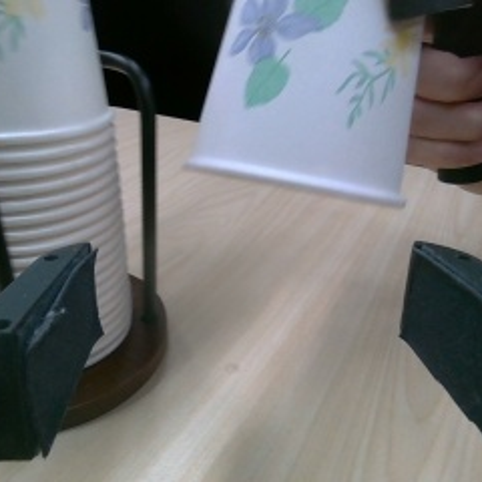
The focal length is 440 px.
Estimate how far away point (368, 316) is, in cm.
24.4
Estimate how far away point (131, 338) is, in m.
0.202
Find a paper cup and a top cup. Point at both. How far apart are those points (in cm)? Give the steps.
Paper cup: at (306, 117), depth ≈ 11.0 cm
Top cup: at (7, 51), depth ≈ 12.5 cm
Difference in the image plane ≈ 8.6 cm
Depth difference = 12.5 - 11.0 = 1.5 cm
Total distance = sqrt(difference in the image plane^2 + depth difference^2) = sqrt(8.6^2 + 1.5^2) = 8.7 cm
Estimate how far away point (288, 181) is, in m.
0.111
